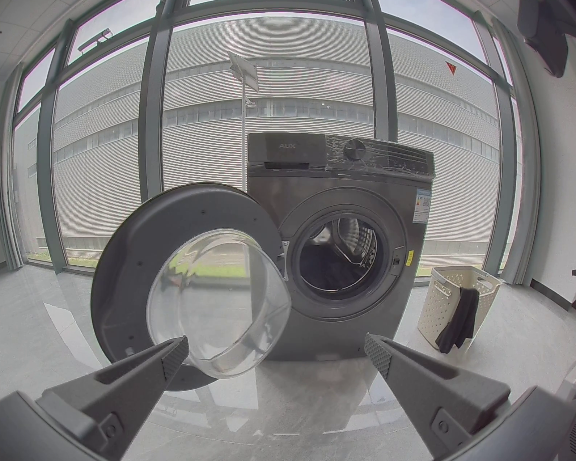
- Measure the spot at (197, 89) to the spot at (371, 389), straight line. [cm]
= 183.3
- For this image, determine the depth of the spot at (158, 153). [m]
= 1.030
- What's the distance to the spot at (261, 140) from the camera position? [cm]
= 47.7
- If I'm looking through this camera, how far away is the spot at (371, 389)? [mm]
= 538
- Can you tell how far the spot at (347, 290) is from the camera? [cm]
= 66.9
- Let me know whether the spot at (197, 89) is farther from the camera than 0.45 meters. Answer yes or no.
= yes
